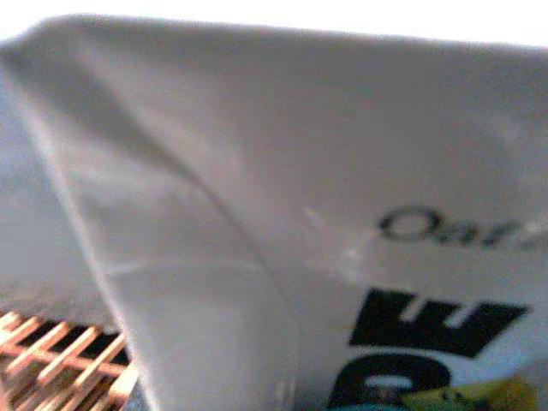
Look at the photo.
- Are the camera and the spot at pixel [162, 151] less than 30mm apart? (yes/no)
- No.
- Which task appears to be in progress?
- Possibly handling a food package
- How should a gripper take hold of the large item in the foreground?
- It should be gripped gently and evenly, as its creased surface looks easy to crush or tear.
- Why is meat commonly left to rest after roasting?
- Resting helps the meat retain its juices when it is carved.
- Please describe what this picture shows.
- The picture shows a blurry close-up of a pale grey or silver package with dark lettering, beside part of an orange-brown lattice-like object at the lower left.
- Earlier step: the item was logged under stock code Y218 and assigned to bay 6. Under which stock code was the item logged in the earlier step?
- The item was logged under stock code Y218.
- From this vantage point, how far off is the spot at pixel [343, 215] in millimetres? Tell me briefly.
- I'd say 59mm.
